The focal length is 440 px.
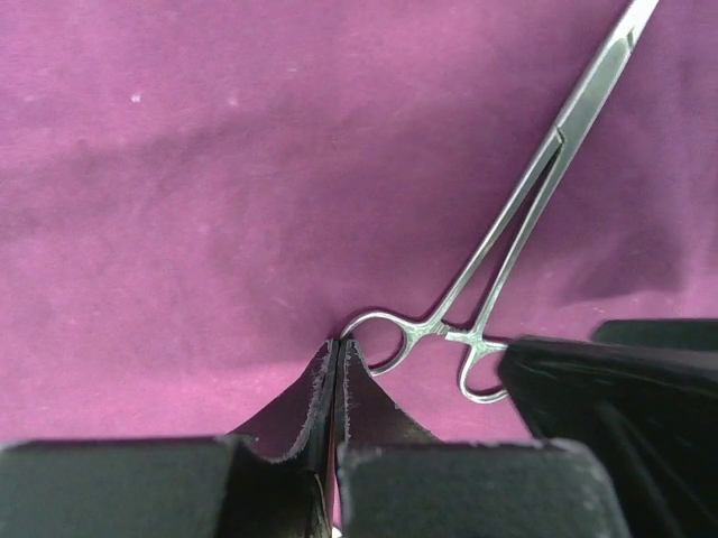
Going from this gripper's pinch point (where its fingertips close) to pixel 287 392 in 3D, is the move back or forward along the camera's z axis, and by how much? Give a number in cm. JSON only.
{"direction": "back", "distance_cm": 5.2}

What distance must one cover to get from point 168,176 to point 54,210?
0.111 ft

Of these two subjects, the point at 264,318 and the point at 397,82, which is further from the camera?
the point at 264,318

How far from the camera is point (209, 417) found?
0.541 feet

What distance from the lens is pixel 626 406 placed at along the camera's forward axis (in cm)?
8.2

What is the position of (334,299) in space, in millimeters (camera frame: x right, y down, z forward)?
(-10, 9, 140)

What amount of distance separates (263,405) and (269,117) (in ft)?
0.34

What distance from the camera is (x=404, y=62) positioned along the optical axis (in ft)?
0.34

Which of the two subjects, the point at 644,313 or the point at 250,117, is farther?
the point at 644,313

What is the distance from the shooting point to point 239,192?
11.9 centimetres

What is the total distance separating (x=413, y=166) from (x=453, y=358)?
0.07 m

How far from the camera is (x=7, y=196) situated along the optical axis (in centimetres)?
11.5

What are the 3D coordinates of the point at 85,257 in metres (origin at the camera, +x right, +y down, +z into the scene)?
(-0.082, -0.004, 0.126)

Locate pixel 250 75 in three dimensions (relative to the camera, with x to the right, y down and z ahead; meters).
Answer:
(-0.027, -0.047, 0.103)

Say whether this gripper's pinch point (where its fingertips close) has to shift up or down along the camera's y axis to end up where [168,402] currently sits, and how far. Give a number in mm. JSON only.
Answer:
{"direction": "down", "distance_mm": 23}

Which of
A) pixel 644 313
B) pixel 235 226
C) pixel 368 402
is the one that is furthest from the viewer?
pixel 644 313

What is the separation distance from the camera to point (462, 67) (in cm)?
10.6

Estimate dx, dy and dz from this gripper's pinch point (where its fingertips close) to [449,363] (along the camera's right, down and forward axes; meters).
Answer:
(0.038, 0.008, 0.010)

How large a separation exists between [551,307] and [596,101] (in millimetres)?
67

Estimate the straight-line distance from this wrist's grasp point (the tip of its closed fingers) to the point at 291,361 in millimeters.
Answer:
20

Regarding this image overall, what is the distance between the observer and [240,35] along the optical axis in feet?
0.32

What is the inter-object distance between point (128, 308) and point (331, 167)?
79mm

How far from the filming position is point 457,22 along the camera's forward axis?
0.10m

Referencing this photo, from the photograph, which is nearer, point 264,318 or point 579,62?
point 579,62

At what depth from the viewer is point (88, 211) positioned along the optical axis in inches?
4.67

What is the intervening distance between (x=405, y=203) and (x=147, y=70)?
0.236 ft

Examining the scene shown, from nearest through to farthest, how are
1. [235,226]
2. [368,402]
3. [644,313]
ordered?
[368,402]
[235,226]
[644,313]
